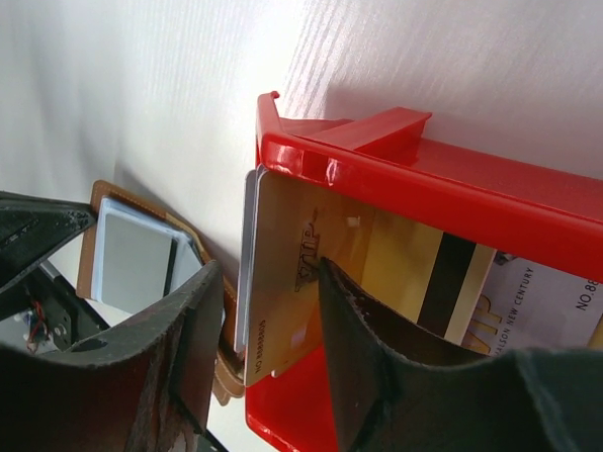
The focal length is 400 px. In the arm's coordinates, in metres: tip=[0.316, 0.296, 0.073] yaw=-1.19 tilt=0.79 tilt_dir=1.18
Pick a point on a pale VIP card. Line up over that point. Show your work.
Pale VIP card: at (534, 304)
Where the gripper would land: (342, 222)
Gap right in the image: about 0.085 m
Gap up in the image: about -0.009 m
Image right, in the arm's axes = (cos(yaw), sin(yaw)) = (cos(-1.19), sin(-1.19)) = (0.372, -0.928)
Image up, in the arm's axes = (-sin(yaw), cos(yaw)) = (0.928, 0.372)
Move = gap right * image right + gap up * image up = 0.085 * (0.372, -0.928) + (-0.009) * (0.928, 0.372) = (0.023, -0.082) m
New position = tip + move = (0.316, 0.296) + (0.023, -0.082) = (0.339, 0.214) m
Distance to move = sqrt(0.023^2 + (-0.082)^2) = 0.085 m
Already lined up (within 0.02 m)? 0.085 >= 0.02, so no
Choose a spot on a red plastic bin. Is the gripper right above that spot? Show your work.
Red plastic bin: at (538, 213)
Where the gripper would land: (342, 222)
Gap right in the image: about 0.079 m
Gap up in the image: about 0.046 m
Image right, in the arm's axes = (cos(yaw), sin(yaw)) = (cos(-1.19), sin(-1.19)) = (0.372, -0.928)
Image up, in the arm's axes = (-sin(yaw), cos(yaw)) = (0.928, 0.372)
Move = gap right * image right + gap up * image up = 0.079 * (0.372, -0.928) + 0.046 * (0.928, 0.372) = (0.072, -0.056) m
New position = tip + move = (0.316, 0.296) + (0.072, -0.056) = (0.388, 0.240) m
Distance to move = sqrt(0.072^2 + (-0.056)^2) = 0.091 m
Lined up (within 0.02 m)? 0.091 >= 0.02, so no
